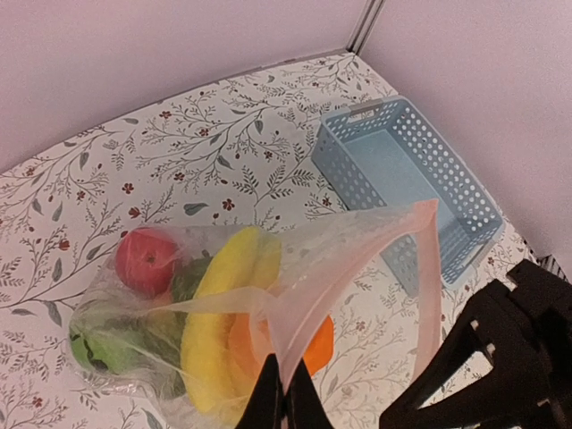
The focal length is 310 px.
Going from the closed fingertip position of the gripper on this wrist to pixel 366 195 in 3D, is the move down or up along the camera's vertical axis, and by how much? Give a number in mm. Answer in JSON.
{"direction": "up", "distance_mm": 72}

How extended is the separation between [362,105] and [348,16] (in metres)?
0.330

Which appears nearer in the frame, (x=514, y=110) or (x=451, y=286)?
(x=451, y=286)

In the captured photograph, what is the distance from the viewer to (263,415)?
6.1cm

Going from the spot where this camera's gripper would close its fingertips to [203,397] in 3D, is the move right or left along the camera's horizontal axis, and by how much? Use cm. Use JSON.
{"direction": "left", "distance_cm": 5.8}

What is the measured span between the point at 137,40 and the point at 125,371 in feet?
1.383

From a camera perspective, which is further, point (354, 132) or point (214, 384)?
point (354, 132)

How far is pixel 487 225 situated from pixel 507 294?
0.407 meters

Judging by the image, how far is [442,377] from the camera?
117mm

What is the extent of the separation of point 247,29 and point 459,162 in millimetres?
436

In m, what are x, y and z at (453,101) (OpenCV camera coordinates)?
(0.387, -0.249, 0.588)

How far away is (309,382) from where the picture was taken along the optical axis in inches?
2.92

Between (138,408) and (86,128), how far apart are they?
0.418 m

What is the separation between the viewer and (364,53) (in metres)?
0.713

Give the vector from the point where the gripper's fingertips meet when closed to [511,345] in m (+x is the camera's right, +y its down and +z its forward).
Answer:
(0.089, 0.001, -0.006)

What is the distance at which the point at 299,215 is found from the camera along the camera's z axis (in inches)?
16.66

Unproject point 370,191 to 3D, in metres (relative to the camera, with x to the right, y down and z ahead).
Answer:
(0.113, -0.025, 0.382)

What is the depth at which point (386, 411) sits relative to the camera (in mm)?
121

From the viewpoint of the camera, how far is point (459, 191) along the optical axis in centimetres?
47.2

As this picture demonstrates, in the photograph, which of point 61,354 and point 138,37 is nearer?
point 61,354

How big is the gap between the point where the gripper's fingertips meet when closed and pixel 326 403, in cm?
28.4

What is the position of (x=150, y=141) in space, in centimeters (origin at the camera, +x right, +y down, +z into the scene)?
(-20.0, -10.5, 42.3)

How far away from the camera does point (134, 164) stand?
398 mm

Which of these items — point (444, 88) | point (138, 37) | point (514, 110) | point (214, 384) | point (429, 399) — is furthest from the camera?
point (444, 88)

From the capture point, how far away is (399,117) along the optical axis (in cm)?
51.8

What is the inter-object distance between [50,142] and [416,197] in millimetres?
616

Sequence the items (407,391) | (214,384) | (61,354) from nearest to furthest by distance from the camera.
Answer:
1. (407,391)
2. (214,384)
3. (61,354)
